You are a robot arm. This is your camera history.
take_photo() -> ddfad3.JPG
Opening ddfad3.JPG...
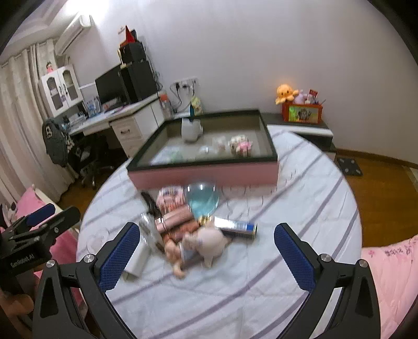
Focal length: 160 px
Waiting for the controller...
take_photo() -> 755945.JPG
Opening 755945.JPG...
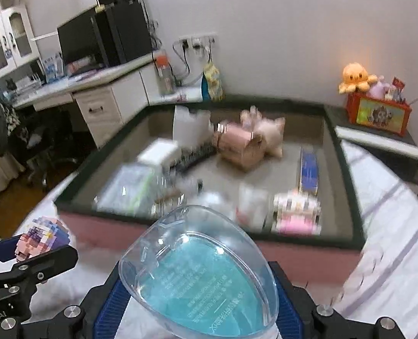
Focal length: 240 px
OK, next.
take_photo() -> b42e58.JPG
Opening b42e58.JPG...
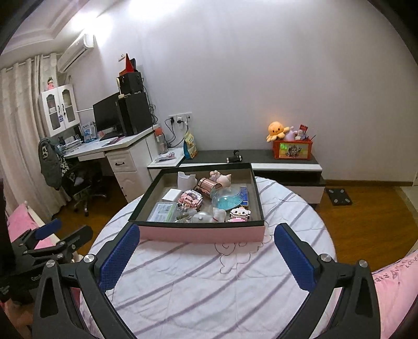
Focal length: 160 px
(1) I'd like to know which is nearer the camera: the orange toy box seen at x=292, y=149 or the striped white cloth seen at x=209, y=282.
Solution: the striped white cloth
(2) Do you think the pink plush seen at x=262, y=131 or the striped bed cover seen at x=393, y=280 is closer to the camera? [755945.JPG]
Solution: the striped bed cover
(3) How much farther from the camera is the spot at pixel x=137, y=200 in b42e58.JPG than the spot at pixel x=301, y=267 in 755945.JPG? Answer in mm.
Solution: 314 mm
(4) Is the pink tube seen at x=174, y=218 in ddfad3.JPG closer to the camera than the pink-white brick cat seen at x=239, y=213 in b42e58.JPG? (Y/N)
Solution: Y
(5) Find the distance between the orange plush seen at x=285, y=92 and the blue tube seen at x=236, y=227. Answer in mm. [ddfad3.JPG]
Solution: 1189 mm
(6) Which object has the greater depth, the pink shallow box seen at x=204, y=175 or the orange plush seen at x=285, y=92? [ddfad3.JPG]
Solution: the orange plush
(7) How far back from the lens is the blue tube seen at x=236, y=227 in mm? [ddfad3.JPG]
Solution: 197 mm
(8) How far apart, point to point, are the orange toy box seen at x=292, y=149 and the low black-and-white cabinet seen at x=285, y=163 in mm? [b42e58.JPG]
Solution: 138 mm
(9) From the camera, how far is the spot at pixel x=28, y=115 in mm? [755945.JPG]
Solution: 1433 mm
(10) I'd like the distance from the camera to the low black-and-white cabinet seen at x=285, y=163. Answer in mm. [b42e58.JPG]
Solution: 1135 mm
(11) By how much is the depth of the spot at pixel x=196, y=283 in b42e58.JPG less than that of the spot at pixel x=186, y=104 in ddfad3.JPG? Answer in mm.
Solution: 1203 mm
